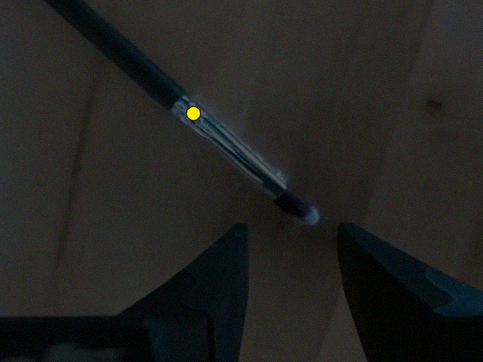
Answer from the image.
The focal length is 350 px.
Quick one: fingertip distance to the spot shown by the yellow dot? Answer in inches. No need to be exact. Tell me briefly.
It's 2 inches.
